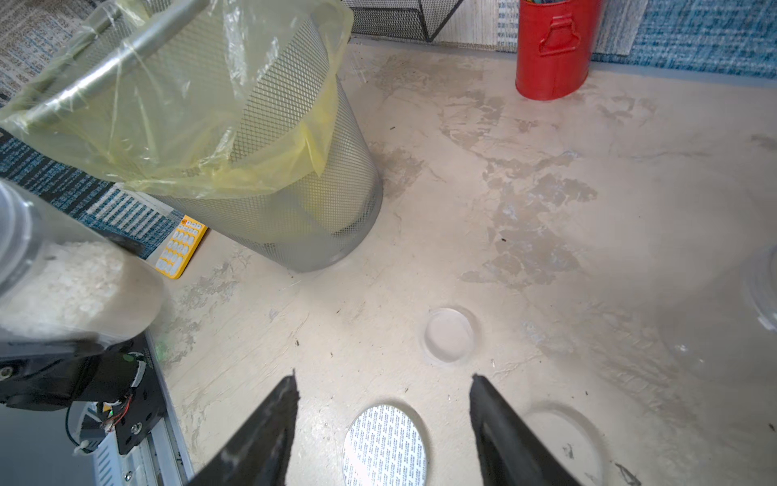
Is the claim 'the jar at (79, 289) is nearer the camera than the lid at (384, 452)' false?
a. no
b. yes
a. no
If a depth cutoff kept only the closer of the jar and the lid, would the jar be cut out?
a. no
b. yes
a. no
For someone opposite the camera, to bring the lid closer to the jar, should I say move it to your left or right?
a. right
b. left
a. right
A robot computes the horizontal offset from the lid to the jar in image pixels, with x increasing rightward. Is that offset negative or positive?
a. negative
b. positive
a. negative
